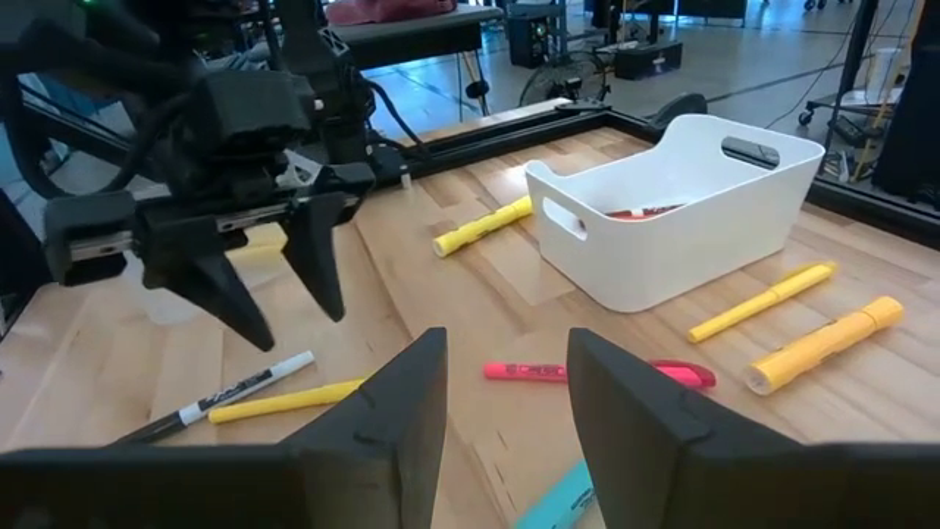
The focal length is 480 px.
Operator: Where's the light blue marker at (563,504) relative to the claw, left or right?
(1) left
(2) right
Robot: 2
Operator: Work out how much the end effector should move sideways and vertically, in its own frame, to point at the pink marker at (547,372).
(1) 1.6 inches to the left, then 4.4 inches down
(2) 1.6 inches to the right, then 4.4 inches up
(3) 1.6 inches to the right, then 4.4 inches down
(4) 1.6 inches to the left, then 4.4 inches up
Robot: 3
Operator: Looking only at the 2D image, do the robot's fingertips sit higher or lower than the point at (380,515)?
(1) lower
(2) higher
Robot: 2
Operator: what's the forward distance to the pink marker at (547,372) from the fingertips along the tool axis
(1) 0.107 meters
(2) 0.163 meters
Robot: 2
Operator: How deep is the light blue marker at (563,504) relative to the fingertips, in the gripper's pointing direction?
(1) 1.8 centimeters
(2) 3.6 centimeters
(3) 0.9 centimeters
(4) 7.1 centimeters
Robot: 4
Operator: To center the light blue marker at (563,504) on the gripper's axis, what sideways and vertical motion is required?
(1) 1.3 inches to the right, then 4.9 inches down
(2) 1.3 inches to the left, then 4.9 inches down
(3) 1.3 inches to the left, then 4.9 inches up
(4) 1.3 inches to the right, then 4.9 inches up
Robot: 1
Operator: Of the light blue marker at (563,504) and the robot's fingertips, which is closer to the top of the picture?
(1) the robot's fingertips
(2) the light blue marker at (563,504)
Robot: 1
